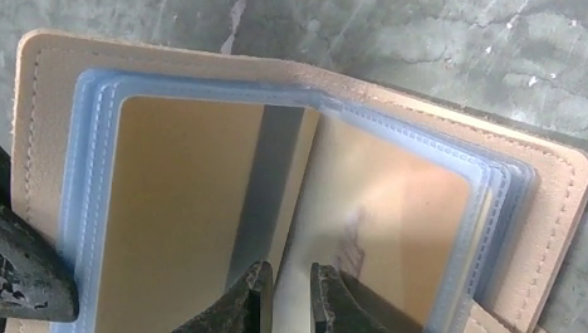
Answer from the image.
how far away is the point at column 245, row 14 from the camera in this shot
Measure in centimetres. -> 17.8
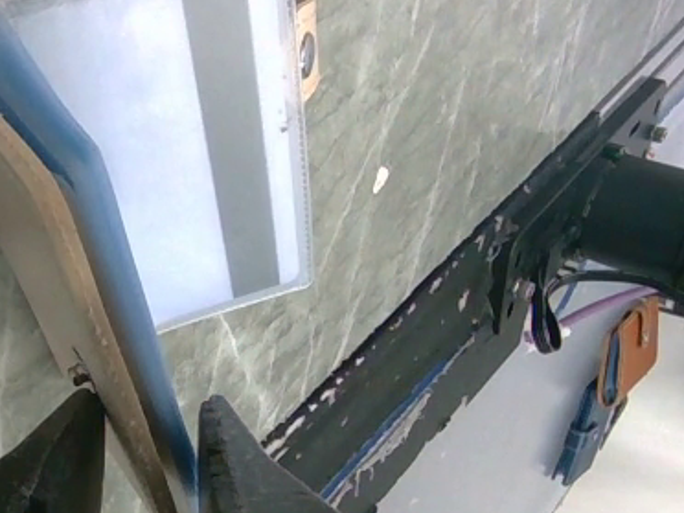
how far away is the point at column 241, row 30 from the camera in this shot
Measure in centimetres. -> 16.1
